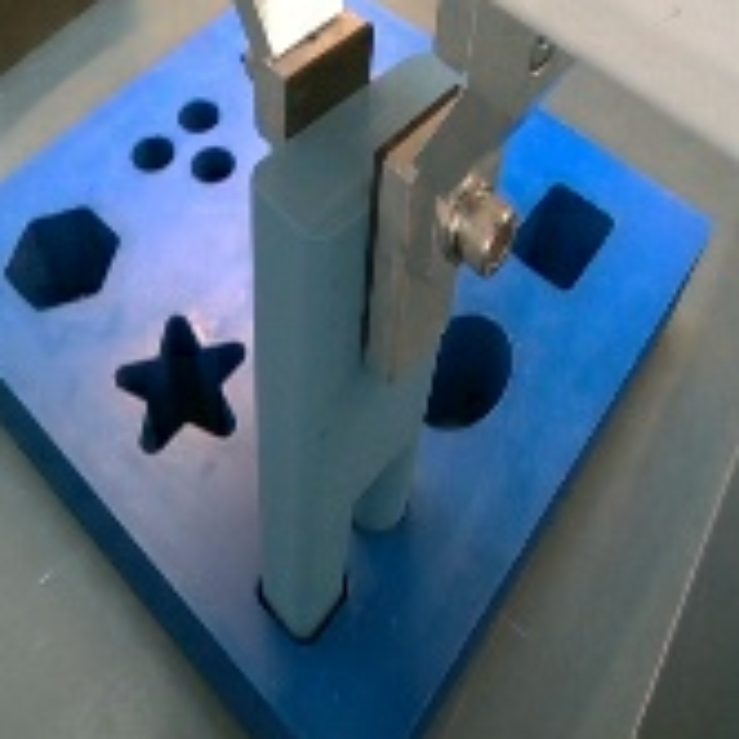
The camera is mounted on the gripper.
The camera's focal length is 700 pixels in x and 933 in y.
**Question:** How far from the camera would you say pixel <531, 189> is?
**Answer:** The distance from the camera to pixel <531, 189> is 0.298 m.

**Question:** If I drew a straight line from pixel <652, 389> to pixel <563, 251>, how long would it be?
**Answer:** The segment joining pixel <652, 389> and pixel <563, 251> has a length of 0.061 m.

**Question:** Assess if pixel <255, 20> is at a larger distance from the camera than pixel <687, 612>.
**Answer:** No

